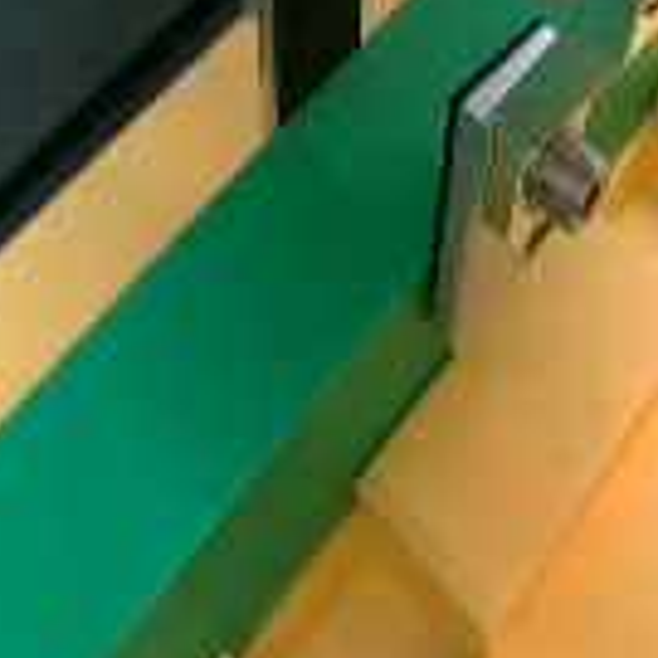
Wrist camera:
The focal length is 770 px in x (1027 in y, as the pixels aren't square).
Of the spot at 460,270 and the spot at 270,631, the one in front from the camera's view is the spot at 460,270.
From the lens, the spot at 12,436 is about twelve centimetres away.
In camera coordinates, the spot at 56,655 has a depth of ten centimetres.
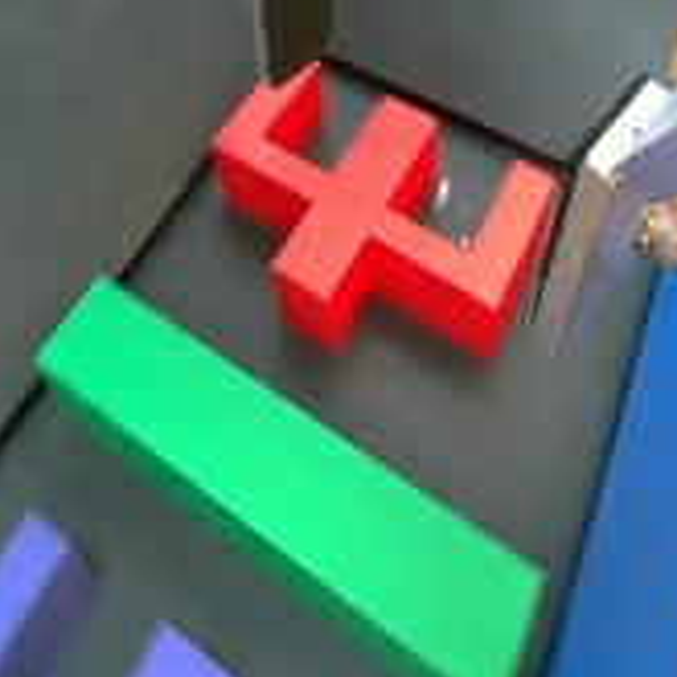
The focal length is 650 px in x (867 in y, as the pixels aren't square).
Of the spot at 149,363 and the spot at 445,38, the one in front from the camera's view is the spot at 149,363.
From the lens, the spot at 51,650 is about twenty-four centimetres away.
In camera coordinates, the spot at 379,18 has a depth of thirty-six centimetres.
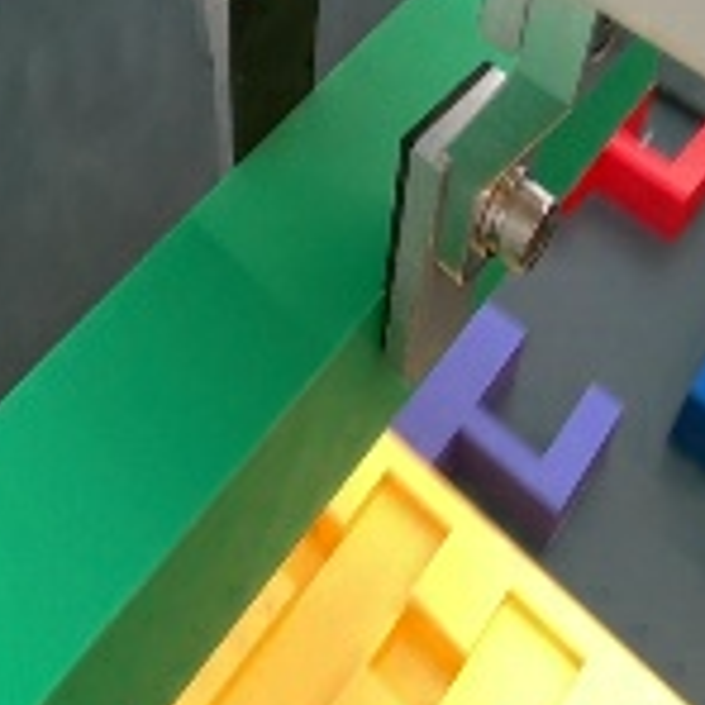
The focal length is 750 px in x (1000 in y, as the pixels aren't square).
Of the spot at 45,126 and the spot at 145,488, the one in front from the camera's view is the spot at 145,488.
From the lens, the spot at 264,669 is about thirty-three centimetres away.
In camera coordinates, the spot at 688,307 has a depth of fifty centimetres.
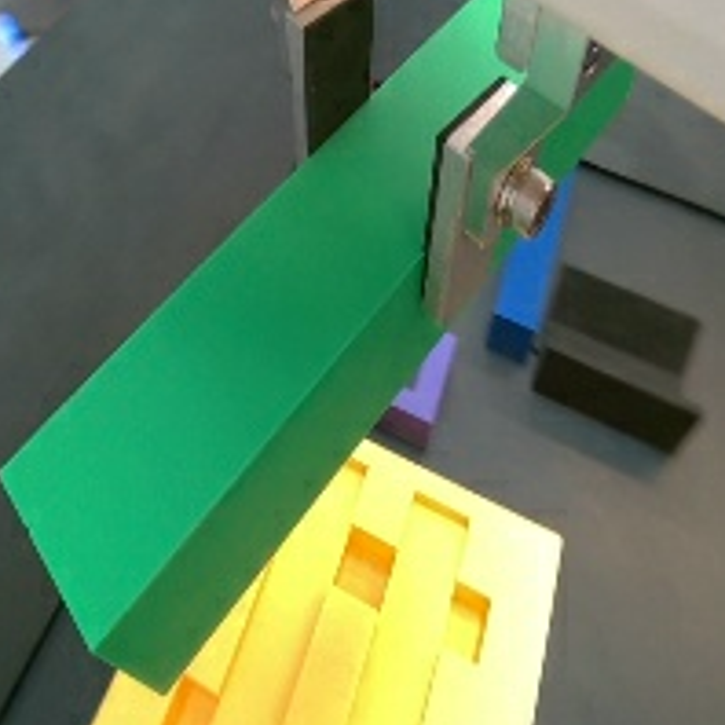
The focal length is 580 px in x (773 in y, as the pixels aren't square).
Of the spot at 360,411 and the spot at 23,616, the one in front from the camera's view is the spot at 360,411.
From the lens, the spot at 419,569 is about thirty-eight centimetres away.
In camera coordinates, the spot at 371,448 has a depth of forty centimetres.
